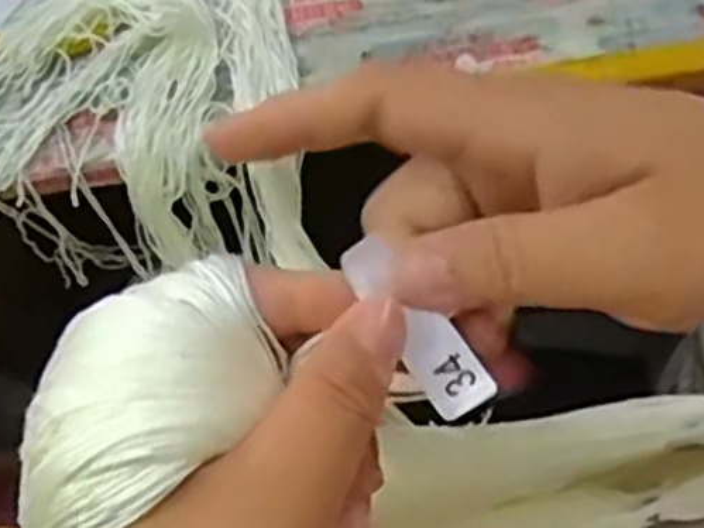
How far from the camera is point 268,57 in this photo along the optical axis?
0.429 m

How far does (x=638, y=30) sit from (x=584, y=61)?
1.22 inches

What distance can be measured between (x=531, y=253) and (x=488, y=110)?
3.5 cm

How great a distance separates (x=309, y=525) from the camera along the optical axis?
200mm

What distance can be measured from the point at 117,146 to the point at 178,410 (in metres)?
0.237

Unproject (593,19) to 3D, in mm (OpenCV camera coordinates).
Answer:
(112, -114, 447)

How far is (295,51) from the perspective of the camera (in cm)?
43.8

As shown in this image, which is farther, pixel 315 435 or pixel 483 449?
pixel 483 449

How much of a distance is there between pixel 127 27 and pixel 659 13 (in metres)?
0.244

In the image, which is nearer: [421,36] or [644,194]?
[644,194]

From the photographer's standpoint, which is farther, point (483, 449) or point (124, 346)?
point (483, 449)

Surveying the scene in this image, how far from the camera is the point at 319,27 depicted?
0.445 m

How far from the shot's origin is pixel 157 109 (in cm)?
41.6

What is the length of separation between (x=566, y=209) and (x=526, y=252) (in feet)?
0.043

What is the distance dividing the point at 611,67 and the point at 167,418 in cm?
30.9

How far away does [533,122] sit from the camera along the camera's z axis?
0.720ft

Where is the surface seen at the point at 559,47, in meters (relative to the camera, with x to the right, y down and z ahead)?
(0.095, -0.099, 0.440)

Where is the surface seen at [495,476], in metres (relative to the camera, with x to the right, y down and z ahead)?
(0.071, 0.105, 0.476)

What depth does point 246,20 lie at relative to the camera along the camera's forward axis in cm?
43.5

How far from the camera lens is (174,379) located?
205 mm

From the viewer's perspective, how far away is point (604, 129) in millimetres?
214
